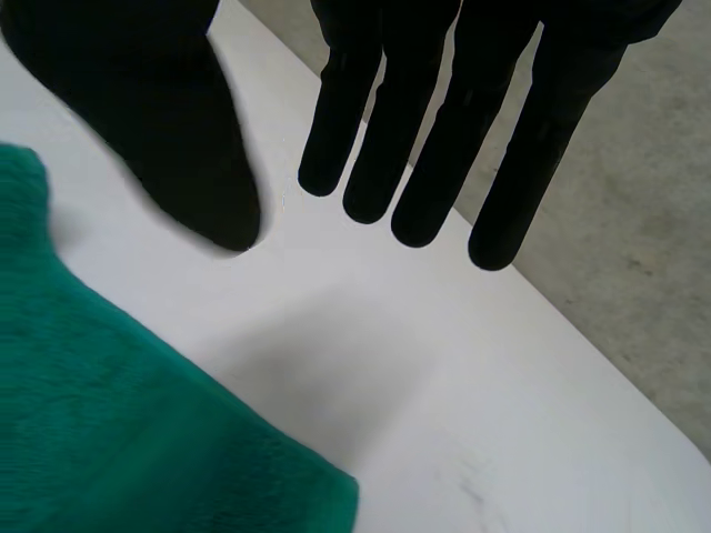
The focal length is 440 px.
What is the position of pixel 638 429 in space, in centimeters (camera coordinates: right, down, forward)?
(30.4, 17.7, 46.0)

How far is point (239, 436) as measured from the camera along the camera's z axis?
19.9cm

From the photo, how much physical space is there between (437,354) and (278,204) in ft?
0.586

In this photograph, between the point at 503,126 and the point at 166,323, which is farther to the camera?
the point at 503,126

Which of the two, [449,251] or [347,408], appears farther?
[449,251]

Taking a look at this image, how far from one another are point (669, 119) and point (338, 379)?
1.551 ft

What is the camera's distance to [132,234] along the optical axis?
25.8 centimetres

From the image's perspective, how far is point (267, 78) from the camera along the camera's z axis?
583mm

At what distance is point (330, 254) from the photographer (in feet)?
1.179

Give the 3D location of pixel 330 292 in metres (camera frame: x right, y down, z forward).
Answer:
(-0.015, 0.022, 0.323)

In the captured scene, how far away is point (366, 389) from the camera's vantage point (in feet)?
0.906

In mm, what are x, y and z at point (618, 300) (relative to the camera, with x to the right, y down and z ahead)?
(334, 47, 544)

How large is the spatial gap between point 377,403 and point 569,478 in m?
0.173

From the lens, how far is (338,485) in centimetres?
21.3

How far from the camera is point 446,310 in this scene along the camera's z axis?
401 millimetres

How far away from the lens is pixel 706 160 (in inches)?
18.42

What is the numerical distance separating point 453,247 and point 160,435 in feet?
1.317

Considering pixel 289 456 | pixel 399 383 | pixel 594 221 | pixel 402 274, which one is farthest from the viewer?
pixel 594 221

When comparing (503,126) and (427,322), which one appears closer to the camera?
(427,322)

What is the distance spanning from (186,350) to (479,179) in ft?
1.603

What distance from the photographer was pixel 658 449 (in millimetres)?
454

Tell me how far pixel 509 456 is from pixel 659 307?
0.350m

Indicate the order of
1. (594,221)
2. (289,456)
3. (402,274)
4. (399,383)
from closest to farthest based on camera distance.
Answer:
(289,456) → (399,383) → (402,274) → (594,221)
